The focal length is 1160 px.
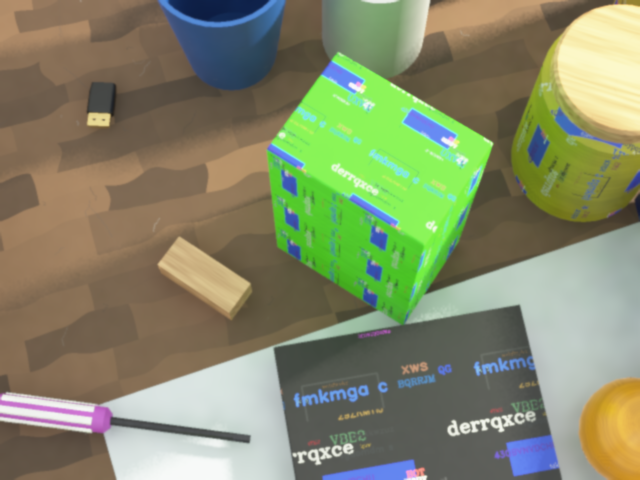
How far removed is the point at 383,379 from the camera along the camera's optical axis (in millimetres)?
680

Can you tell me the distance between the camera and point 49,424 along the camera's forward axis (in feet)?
2.244

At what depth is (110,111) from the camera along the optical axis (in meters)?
0.754

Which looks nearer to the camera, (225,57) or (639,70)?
(639,70)

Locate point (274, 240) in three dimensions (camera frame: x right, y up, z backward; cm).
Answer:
(-2.9, 0.0, -73.4)

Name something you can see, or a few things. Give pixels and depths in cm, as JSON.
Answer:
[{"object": "box", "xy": [372, 186], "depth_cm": 57.6}, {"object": "screwdriver", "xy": [89, 418], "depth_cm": 68.0}]

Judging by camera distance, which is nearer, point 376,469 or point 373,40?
point 376,469

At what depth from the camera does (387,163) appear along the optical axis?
0.580m

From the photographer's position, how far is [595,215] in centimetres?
72.1

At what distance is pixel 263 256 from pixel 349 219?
14.1 cm

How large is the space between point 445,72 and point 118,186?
228 mm

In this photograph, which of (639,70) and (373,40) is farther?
(373,40)

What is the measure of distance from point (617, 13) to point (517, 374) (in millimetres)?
214

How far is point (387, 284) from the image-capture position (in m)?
0.659

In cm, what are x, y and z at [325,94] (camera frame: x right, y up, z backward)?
(0.3, 7.4, -59.3)

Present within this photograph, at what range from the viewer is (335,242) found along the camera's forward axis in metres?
0.649

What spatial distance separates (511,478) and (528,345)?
0.079 meters

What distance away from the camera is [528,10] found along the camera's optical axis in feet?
2.581
